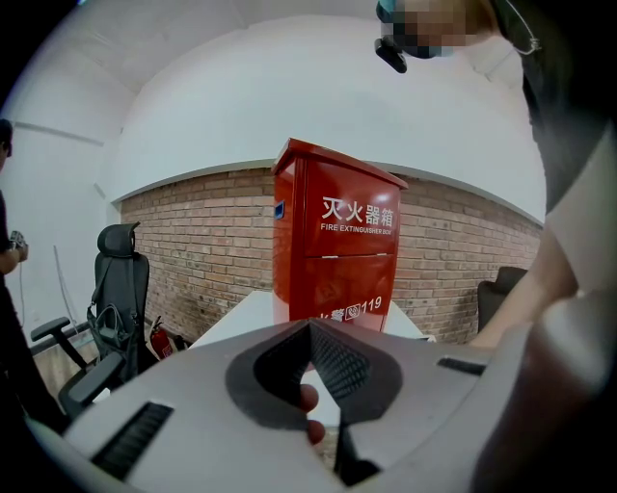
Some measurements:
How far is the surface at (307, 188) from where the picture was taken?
258 mm
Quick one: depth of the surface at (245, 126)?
581 mm
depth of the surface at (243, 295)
839 mm
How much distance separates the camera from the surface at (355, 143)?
542 mm
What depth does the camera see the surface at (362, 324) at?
369 mm
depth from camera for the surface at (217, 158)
618 mm
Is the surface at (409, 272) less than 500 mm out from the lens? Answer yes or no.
No
